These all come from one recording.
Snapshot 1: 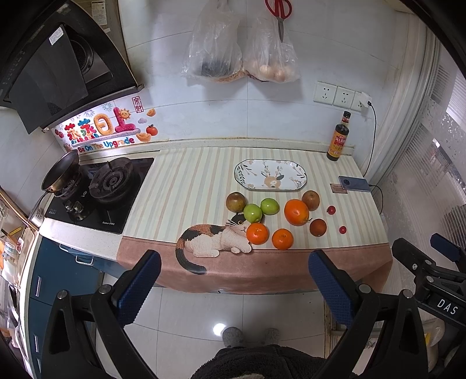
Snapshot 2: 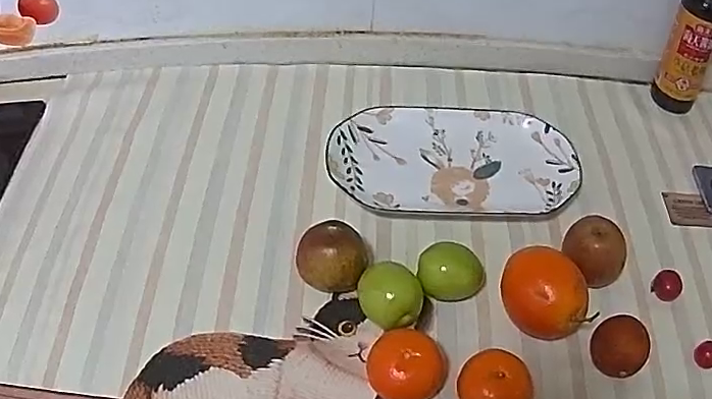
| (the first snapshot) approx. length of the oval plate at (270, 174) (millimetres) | 282 |
